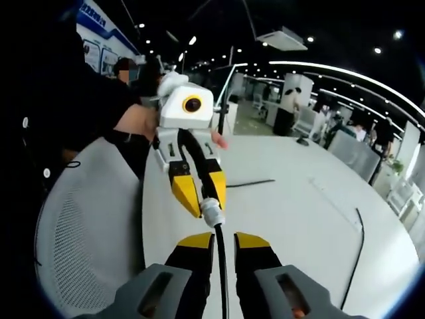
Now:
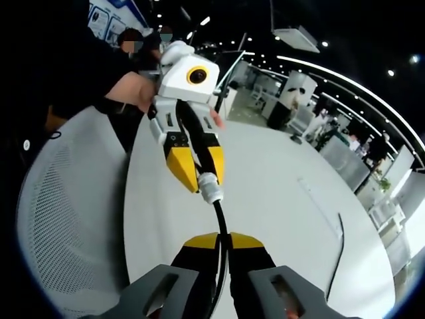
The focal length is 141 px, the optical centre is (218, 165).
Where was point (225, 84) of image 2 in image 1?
[224, 100]
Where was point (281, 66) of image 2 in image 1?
[275, 71]
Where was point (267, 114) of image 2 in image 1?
[271, 122]
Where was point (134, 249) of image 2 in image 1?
hidden
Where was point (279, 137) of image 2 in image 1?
[285, 143]
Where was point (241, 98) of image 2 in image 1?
[243, 111]
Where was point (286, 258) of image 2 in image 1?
[307, 261]
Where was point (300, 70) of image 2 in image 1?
[294, 71]
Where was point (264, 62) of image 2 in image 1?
[258, 71]
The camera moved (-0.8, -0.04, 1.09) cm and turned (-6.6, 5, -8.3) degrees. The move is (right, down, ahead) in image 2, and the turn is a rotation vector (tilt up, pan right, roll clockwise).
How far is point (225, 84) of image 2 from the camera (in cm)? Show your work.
Match in image 1: (224, 100)
Lens distortion: too large to triangulate
Depth: about 72.4 cm
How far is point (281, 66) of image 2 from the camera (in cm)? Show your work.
Match in image 1: (275, 71)
Lens distortion: too large to triangulate
Depth: about 443.3 cm
